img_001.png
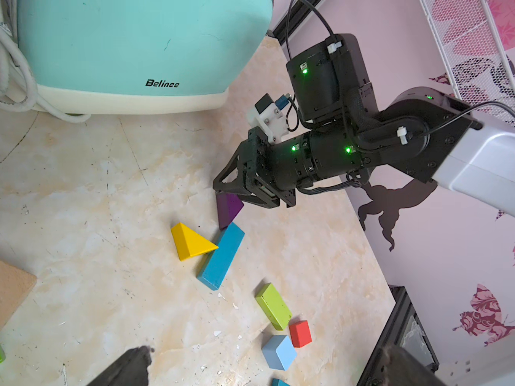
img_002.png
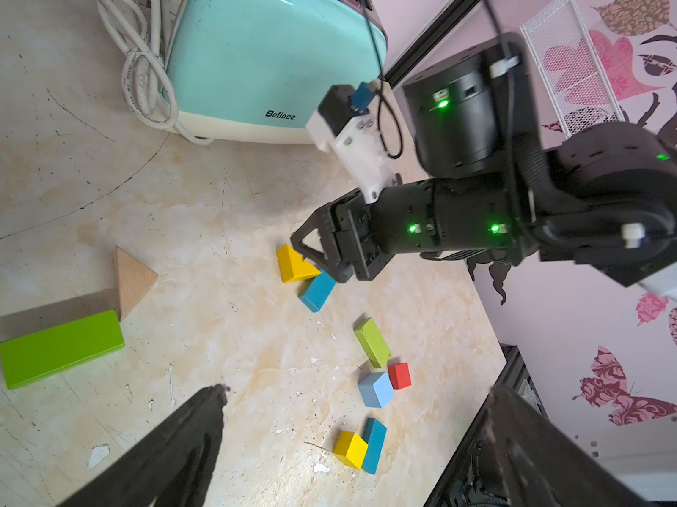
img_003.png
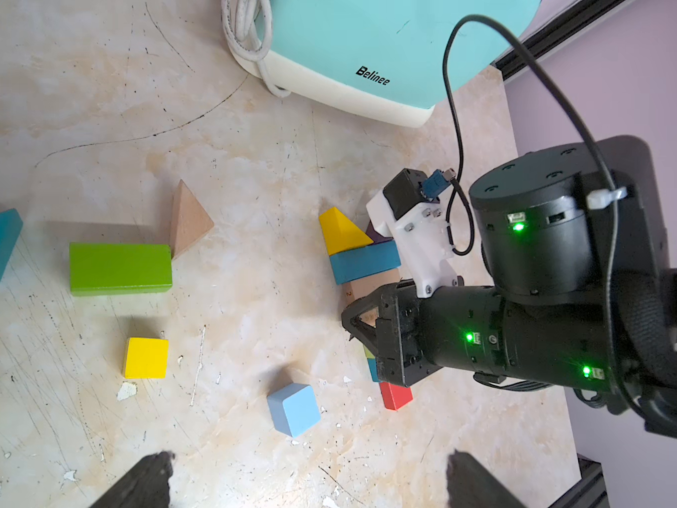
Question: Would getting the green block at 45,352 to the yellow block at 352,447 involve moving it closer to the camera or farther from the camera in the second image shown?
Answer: Farther.

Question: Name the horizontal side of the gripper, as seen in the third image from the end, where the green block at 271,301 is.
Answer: Right.

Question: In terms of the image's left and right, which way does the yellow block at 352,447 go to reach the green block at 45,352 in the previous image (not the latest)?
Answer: Left.

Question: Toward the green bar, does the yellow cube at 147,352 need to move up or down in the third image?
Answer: Up.

